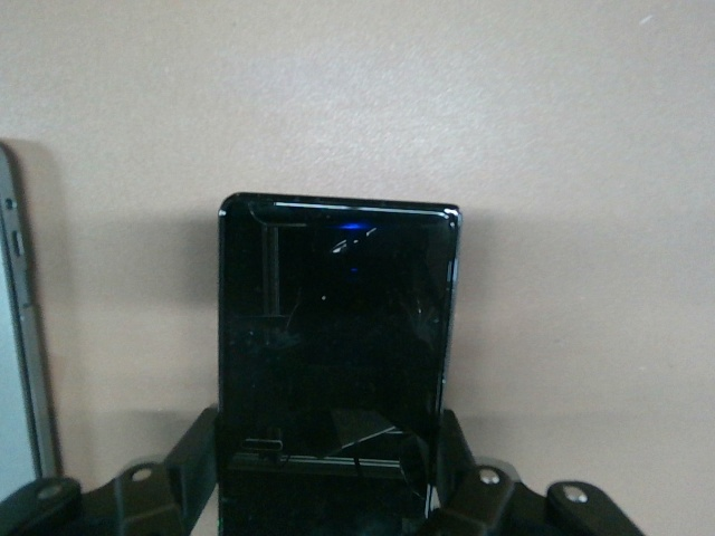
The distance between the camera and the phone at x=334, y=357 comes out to 5 inches.
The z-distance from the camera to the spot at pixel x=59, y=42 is 5 inches.
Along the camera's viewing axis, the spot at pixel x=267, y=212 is 5 inches out.
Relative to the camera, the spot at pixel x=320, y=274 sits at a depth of 5 inches.
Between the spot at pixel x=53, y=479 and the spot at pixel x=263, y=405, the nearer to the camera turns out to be the spot at pixel x=53, y=479.
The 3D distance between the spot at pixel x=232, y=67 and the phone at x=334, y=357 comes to 4 inches.
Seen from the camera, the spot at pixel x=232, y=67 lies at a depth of 5 inches.
